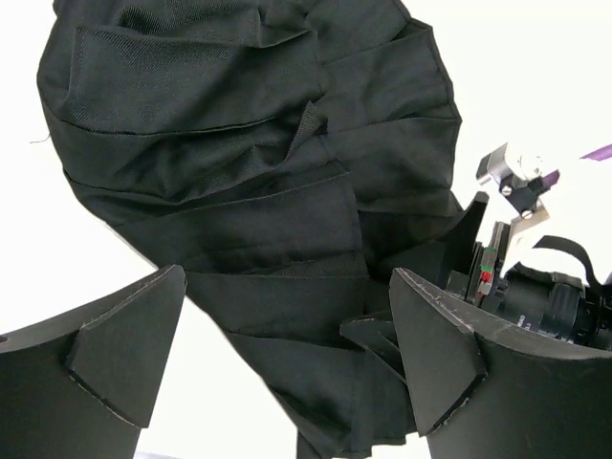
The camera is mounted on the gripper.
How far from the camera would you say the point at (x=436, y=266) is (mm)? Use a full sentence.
In this image, the depth of the point at (x=436, y=266) is roughly 343 millimeters.
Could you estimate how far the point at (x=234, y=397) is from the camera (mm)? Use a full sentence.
In this image, the depth of the point at (x=234, y=397) is roughly 349 millimeters.
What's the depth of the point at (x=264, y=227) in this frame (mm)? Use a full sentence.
From the lens, the point at (x=264, y=227) is about 311 millimeters away.
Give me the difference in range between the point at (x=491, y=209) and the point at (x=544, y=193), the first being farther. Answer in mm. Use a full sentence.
The camera's distance to the point at (x=491, y=209) is greater than its distance to the point at (x=544, y=193) by 87 millimeters.
